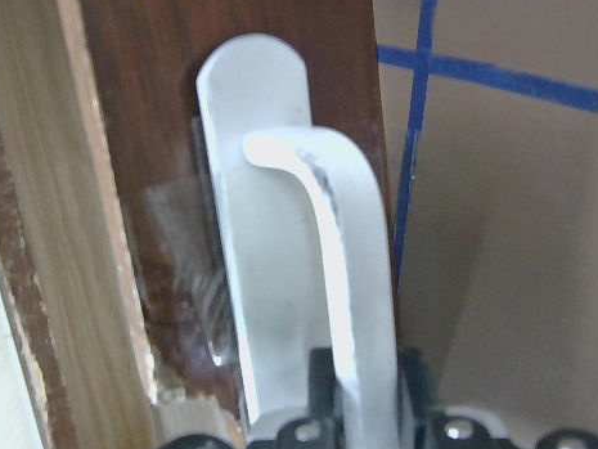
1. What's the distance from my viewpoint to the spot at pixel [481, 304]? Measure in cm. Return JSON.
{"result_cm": 31.8}
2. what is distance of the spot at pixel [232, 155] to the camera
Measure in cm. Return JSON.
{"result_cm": 14.0}
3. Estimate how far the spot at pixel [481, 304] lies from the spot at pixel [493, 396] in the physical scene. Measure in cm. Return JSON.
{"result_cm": 5.6}
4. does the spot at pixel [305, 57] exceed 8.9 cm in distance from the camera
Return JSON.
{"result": true}
